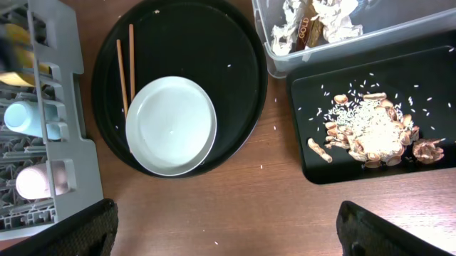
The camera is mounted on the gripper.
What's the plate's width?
approx. 6.9in
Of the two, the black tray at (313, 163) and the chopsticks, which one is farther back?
the chopsticks
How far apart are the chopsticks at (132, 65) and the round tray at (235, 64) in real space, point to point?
approx. 8.6in
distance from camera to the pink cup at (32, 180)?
approx. 15.7in
